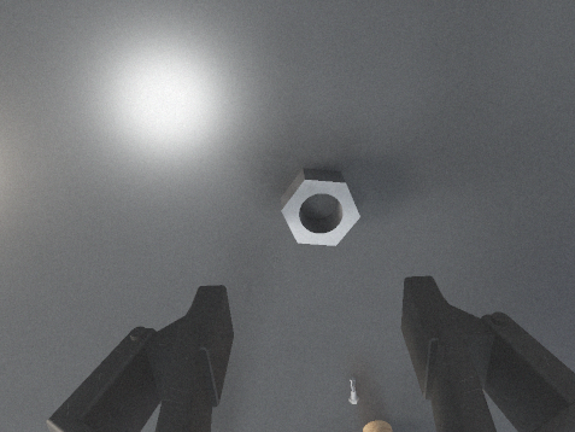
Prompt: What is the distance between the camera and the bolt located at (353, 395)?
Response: 29.7 cm

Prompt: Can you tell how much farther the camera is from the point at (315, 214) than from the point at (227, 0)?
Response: 4.8 cm

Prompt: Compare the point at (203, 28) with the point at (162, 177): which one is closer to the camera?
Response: the point at (203, 28)

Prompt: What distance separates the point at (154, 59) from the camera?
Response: 20.3 cm

